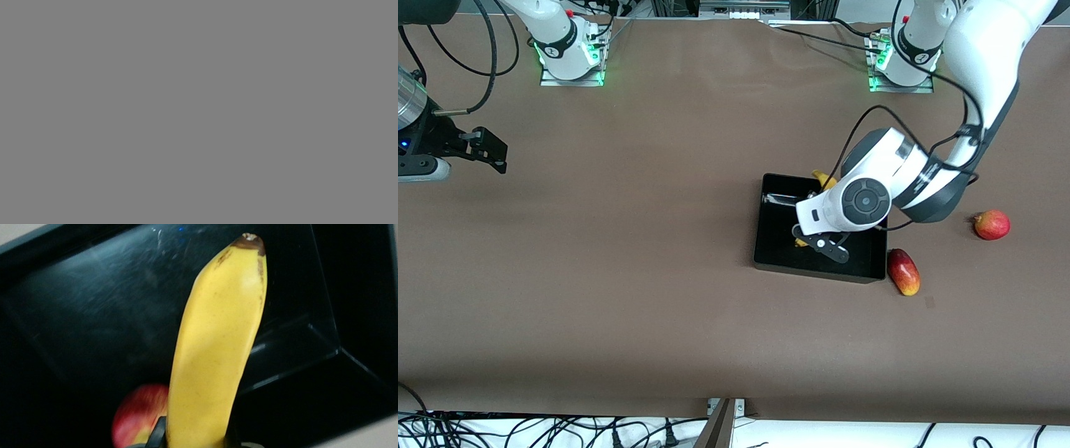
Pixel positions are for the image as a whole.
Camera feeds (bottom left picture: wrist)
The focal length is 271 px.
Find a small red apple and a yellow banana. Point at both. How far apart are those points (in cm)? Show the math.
Small red apple: at (134, 416), depth ~ 25.8 cm
Yellow banana: at (216, 355), depth ~ 12.1 cm
Offset in the image plane ~ 10.5 cm
Depth offset = 25.8 - 12.1 = 13.7 cm
Total distance = sqrt(offset in the image plane**2 + depth offset**2) = sqrt(10.5**2 + 13.7**2) = 17.3 cm
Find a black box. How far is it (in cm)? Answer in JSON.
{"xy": [358, 291], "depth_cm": 22.7}
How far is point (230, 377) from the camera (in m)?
0.125
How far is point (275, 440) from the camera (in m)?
0.254
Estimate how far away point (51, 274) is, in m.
0.249
